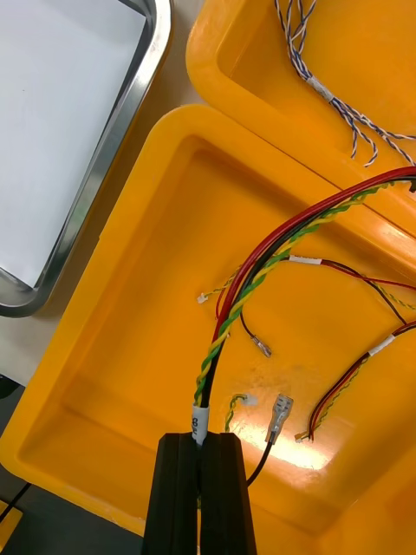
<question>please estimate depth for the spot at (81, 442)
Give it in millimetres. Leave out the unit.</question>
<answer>304</answer>
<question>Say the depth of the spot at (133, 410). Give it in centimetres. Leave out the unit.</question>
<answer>31.9</answer>
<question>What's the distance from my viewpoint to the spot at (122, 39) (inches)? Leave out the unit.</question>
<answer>8.7</answer>
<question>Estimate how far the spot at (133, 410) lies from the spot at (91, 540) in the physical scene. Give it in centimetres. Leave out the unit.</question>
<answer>135.2</answer>
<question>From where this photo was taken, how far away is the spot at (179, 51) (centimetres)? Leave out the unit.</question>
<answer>22.7</answer>
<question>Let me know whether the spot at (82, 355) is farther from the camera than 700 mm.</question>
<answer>No</answer>
